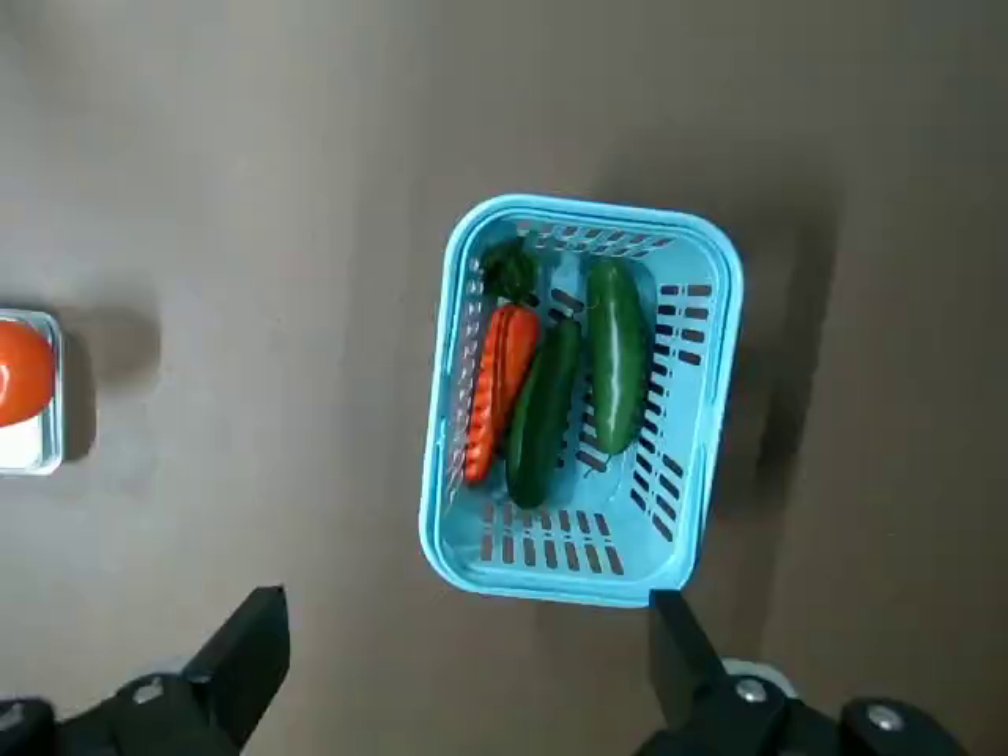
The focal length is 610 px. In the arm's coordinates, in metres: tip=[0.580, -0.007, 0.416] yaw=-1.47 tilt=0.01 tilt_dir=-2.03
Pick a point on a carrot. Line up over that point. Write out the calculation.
Carrot: pixel (500, 389)
Going straight down, the gripper lands at: (494, 391)
Error right in the image ≈ 0.004 m
Error up in the image ≈ 0.003 m
Image right, in the arm's axes = (cos(yaw), sin(yaw)) = (cos(-1.47), sin(-1.47)) = (0.101, -0.995)
Image up, in the arm's axes = (-sin(yaw), cos(yaw)) = (0.995, 0.101)
Move = error right × image right + error up × image up = 0.004 × (0.101, -0.995) + 0.003 × (0.995, 0.101) = (0.003, -0.004) m
Goal = tip + move = (0.580, -0.007) + (0.003, -0.004) = (0.583, -0.011) m
Distance to move = √(0.003² + (-0.004)²) = 0.005 m
Lined up before the move (within 0.02 m)? 0.005 < 0.02, so yes
